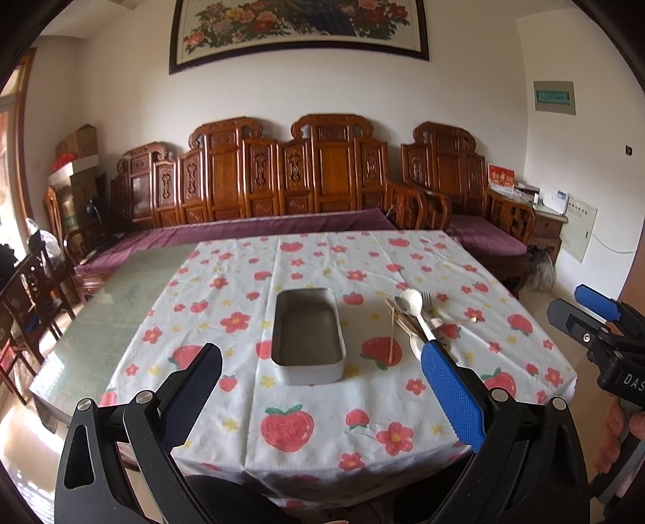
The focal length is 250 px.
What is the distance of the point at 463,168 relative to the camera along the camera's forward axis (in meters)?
1.453

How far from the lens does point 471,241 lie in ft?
3.556

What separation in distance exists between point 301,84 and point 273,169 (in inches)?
24.35

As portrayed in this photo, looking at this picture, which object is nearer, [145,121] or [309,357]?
[309,357]

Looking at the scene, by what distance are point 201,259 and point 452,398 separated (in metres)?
0.859

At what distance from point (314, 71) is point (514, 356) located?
68.70 inches

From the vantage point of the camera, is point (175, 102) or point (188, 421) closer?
point (188, 421)

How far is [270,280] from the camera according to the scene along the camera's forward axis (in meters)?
0.670

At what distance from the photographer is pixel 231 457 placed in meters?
0.266

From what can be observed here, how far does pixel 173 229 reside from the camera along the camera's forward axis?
55.89 inches

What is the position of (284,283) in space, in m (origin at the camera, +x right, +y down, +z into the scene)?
(-0.100, 0.024, 0.655)

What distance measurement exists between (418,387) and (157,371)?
0.492 metres

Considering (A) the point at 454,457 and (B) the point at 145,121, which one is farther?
(B) the point at 145,121

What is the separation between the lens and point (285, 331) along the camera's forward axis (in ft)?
1.632

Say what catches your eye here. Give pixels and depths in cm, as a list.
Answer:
- grey rectangular metal tin [308,335]: 48.8 cm

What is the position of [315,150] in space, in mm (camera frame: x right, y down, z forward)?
(-44, -775, 1413)

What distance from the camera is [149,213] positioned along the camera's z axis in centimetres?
145.7

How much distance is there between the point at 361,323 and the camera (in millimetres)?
517
